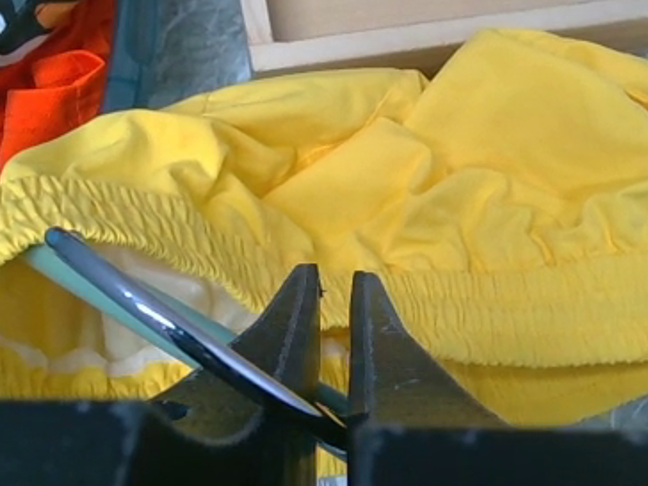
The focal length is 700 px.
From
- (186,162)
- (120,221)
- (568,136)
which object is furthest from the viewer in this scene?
(568,136)

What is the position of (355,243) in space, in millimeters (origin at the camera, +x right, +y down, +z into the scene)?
(15, 0, 319)

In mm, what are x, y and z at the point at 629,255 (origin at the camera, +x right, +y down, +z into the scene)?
(135, 6, 299)

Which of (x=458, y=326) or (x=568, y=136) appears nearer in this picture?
(x=458, y=326)

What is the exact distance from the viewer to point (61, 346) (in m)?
0.28

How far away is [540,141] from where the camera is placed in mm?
333

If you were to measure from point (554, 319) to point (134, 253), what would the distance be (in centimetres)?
17.2

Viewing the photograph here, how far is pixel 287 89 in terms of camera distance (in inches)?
12.65

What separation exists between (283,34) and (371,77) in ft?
0.37

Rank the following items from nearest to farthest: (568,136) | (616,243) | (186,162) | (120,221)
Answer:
(120,221) → (186,162) → (616,243) → (568,136)

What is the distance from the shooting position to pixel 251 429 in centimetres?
6.8

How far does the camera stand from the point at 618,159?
1.014ft

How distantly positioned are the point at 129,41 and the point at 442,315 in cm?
20.3

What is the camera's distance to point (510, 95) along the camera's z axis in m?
0.34

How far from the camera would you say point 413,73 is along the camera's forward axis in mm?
350

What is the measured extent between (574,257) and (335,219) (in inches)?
4.28

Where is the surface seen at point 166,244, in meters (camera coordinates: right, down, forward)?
(-0.056, 0.000, 0.256)

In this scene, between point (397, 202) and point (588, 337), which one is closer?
point (588, 337)

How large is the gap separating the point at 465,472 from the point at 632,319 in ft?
0.94

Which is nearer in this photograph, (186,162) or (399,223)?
(186,162)

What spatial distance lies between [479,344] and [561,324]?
38 mm

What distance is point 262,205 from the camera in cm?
30.5

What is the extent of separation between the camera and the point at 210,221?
0.28m
